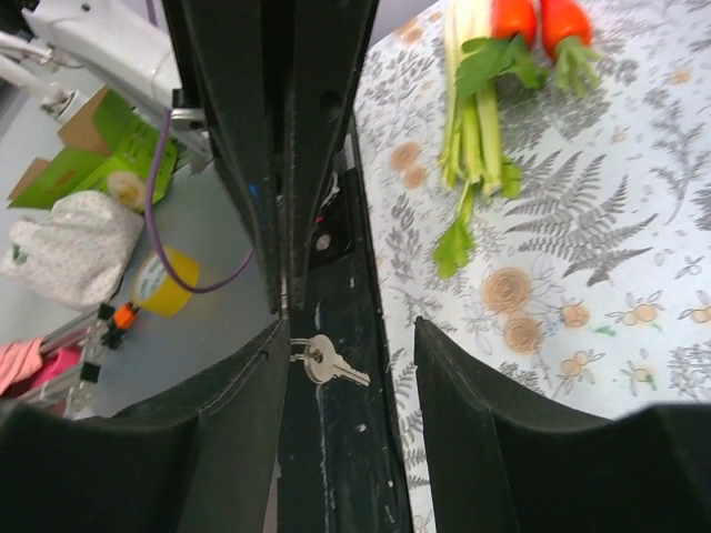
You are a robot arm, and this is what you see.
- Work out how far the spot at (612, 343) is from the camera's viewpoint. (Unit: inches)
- 11.6 in
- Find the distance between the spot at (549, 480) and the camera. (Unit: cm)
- 5.2 cm
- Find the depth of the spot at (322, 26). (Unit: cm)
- 12.8 cm
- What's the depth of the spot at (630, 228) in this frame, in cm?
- 32.3 cm
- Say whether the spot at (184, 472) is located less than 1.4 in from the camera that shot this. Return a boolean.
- false
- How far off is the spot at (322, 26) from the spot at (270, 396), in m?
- 0.107 m
